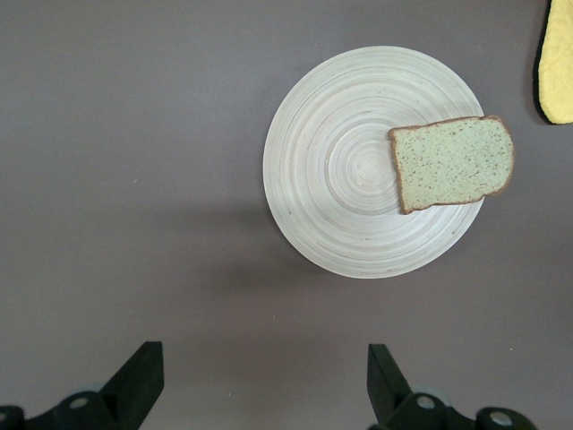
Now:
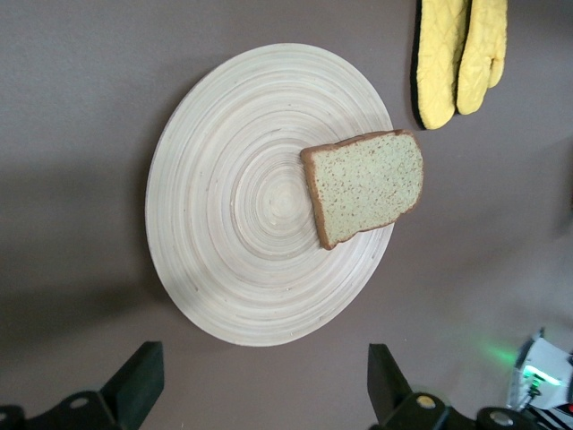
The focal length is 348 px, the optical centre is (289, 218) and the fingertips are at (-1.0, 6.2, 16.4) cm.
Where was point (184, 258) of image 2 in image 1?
[285, 190]
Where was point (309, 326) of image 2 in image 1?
[377, 273]
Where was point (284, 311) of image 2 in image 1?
[357, 254]
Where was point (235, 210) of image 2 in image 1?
[329, 166]
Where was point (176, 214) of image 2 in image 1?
[284, 159]
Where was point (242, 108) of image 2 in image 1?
[338, 93]
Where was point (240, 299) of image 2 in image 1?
[322, 232]
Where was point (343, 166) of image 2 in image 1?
[423, 143]
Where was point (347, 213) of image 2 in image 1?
[425, 185]
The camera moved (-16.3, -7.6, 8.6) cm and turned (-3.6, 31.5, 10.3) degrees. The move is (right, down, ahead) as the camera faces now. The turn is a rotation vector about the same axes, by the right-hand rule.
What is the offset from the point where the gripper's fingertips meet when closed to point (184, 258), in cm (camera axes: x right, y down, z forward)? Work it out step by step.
Match in image 1: (285, 190)
Lens distortion: small
With the camera's turn undone = (285, 190) rotated by (3.6, -31.5, -10.3) degrees = (62, 181)
Parallax in x = 62 - 184 = -122 px
Pixels from centre = 62 - 289 = -227 px
Depth = (focal length * move right - pixels from centre * move ahead) / parallax = (348 * (-16.3) - (-227) * 8.6) / (-122) = (-5672.4 - (-1952.2)) / (-122) = -3720.2 / (-122) = 30.5 cm
Right of the camera = (x - centre x) * depth / focal length = (184 - 289) * 30.5 / 348 = -9.2 cm
Down from the camera = (y - centre y) * depth / focal length = (258 - 218) * 30.5 / 348 = 3.5 cm
Offset = (right, down, depth) - fingertips = (-9.2, 3.5, 30.5) - (-1.0, 6.2, 16.4) = (-8.2, -2.7, 14.1) cm
Is that point where the fingertips would close? no
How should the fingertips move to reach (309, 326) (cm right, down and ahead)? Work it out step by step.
Match in image 1: (377, 273)
Lens distortion: small
With the camera's turn undone = (377, 273) rotated by (3.6, -31.5, -10.3) degrees = (188, 252)
Parallax in x = 188 - 309 = -121 px
Pixels from centre = 188 - 289 = -101 px
Depth = (focal length * move right - pixels from centre * move ahead) / parallax = (348 * (-16.3) - (-101) * 8.6) / (-121) = (-5672.4 - (-868.6)) / (-121) = -4803.8 / (-121) = 39.7 cm
Right of the camera = (x - centre x) * depth / focal length = (309 - 289) * 39.7 / 348 = 2.3 cm
Down from the camera = (y - centre y) * depth / focal length = (326 - 218) * 39.7 / 348 = 12.3 cm
Offset = (right, down, depth) - fingertips = (2.3, 12.3, 39.7) - (-1.0, 6.2, 16.4) = (3.3, 6.1, 23.3) cm
Is that point where the fingertips would close? no
